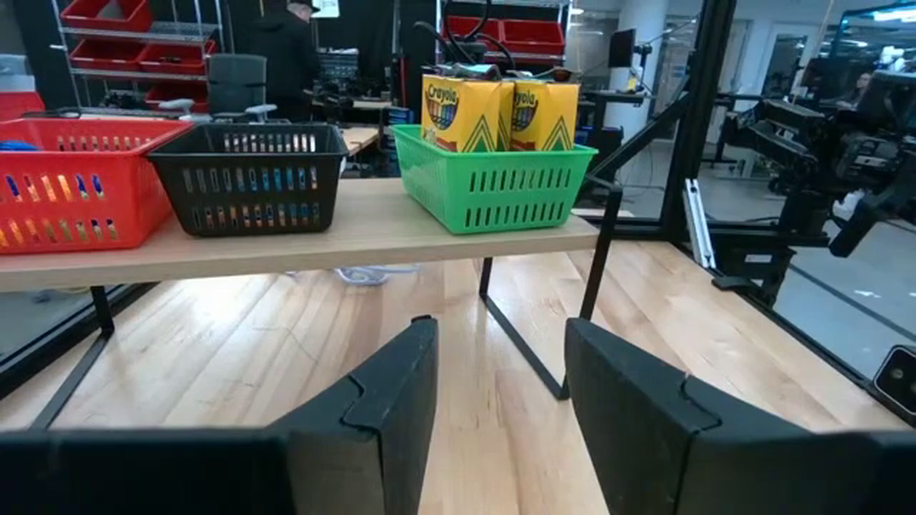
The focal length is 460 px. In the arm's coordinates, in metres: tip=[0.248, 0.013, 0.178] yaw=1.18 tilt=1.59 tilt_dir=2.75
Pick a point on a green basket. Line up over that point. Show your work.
Green basket: at (491, 192)
Spot straight below the gripper: below the image
Offset right in the image ≈ 0.009 m
Offset up in the image ≈ 0.203 m
Image right, in the arm's axes = (cos(yaw), sin(yaw)) = (cos(1.18), sin(1.18)) = (0.381, 0.925)
Image up, in the arm's axes = (-sin(yaw), cos(yaw)) = (-0.925, 0.381)
Move = offset right * image right + offset up * image up = 0.009 * (0.381, 0.925) + 0.203 * (-0.925, 0.381) = (-0.184, 0.086) m
Goal = tip + move = (0.248, 0.013) + (-0.184, 0.086) = (0.064, 0.099) m
Distance to move = sqrt((-0.184)^2 + 0.086^2) = 0.203 m
Already lined up (within 0.02 m)? 0.203 >= 0.02, so no
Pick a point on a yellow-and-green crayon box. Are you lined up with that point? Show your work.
Yellow-and-green crayon box: at (546, 106)
Spot straight below the gripper: below the image
Offset right in the image ≈ 0.045 m
Offset up in the image ≈ 0.224 m
Image right, in the arm's axes = (cos(yaw), sin(yaw)) = (cos(1.18), sin(1.18)) = (0.381, 0.925)
Image up, in the arm's axes = (-sin(yaw), cos(yaw)) = (-0.925, 0.381)
Move = offset right * image right + offset up * image up = 0.045 * (0.381, 0.925) + 0.224 * (-0.925, 0.381) = (-0.190, 0.127) m
Goal = tip + move = (0.248, 0.013) + (-0.190, 0.127) = (0.058, 0.140) m
Distance to move = sqrt((-0.190)^2 + 0.127^2) = 0.229 m
Lined up (within 0.02 m)? 0.229 >= 0.02, so no
